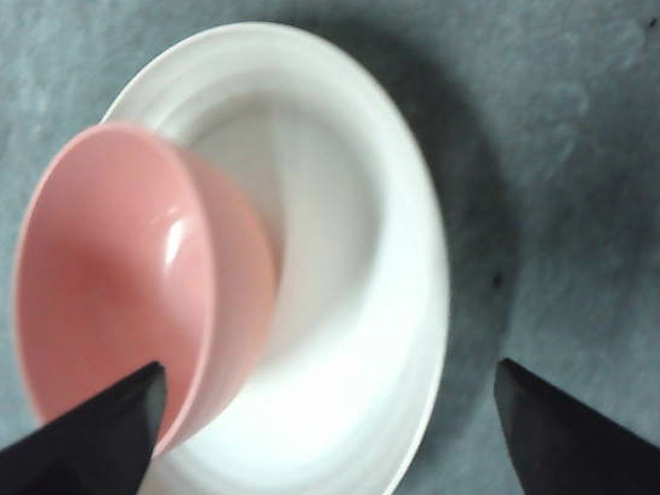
Q1. For a narrow frame that holds only half the photo, right or left, which half should go in so the part of the bowl at pixel (113, 285) is excluded?
A1. right

Q2. Would the bowl at pixel (113, 285) be on the right or left hand side of a person facing the camera head-on?
A2. right

